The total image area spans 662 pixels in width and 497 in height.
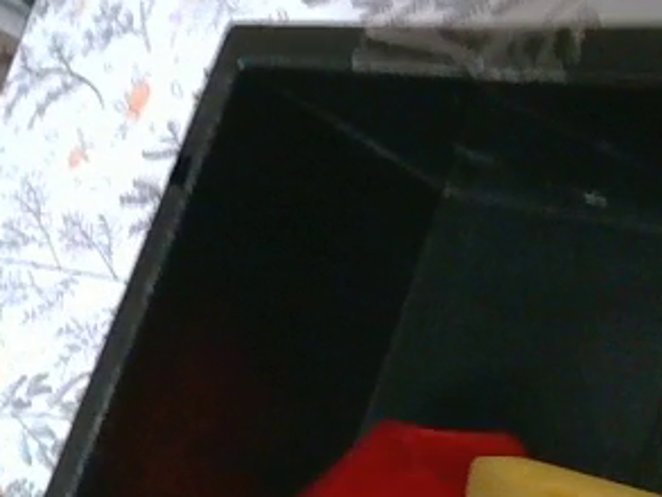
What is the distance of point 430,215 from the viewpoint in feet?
0.756

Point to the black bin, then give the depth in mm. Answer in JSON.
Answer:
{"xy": [509, 44], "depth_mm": 139}

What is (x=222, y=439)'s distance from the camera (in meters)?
0.197

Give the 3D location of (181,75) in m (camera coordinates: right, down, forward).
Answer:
(-0.058, -0.067, 0.337)

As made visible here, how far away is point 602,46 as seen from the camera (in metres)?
0.128

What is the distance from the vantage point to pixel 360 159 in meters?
0.208

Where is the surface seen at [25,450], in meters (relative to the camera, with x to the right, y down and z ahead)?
(-0.115, 0.076, 0.328)

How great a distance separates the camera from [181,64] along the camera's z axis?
33.9 cm

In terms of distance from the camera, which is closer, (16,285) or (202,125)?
(202,125)

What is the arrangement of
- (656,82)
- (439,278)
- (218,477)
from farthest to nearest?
(439,278)
(218,477)
(656,82)

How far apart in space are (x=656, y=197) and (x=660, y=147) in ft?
0.102

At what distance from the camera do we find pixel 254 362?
199 millimetres

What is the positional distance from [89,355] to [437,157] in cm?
17.4

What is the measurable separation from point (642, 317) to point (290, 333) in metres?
0.075

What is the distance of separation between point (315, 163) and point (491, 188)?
0.044m

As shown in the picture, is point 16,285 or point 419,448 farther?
point 16,285

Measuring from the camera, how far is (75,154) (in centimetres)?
37.3

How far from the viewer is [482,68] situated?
5.52 inches
